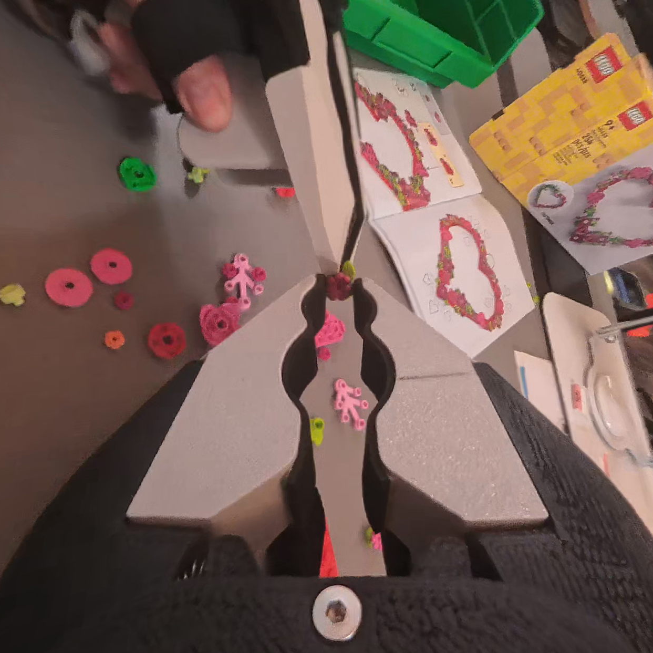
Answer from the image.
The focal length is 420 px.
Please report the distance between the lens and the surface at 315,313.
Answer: 13.0 centimeters
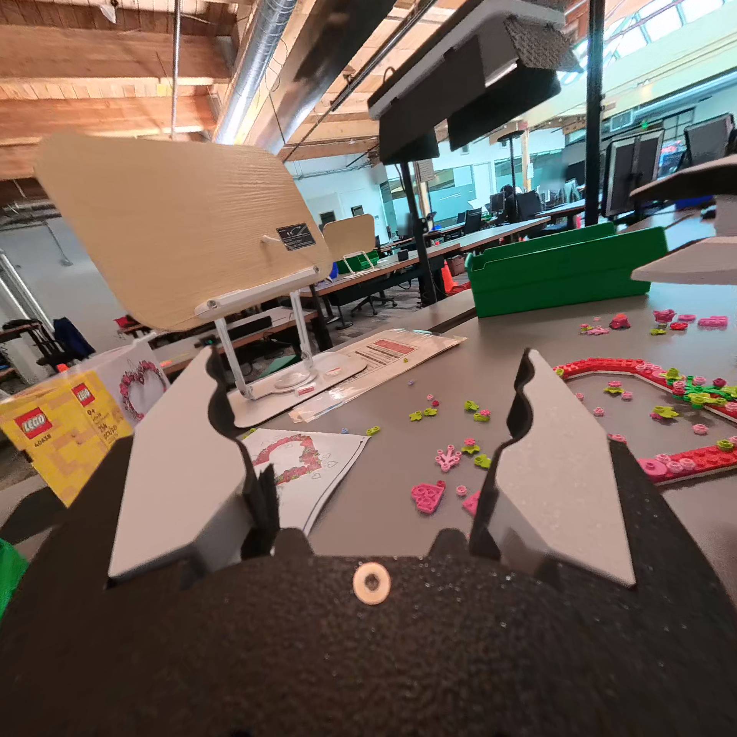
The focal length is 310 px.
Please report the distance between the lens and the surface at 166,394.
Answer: 9.5 centimeters
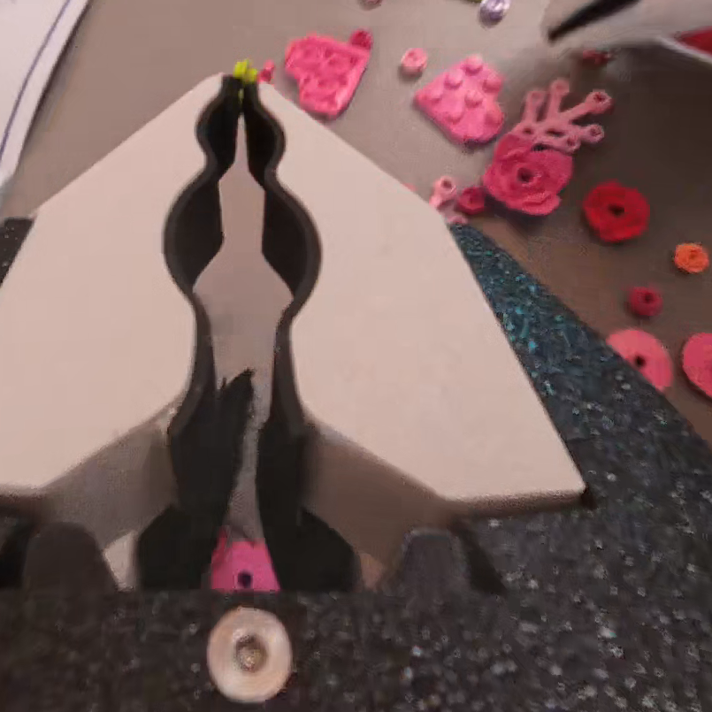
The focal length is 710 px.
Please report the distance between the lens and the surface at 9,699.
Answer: 5.2 centimeters
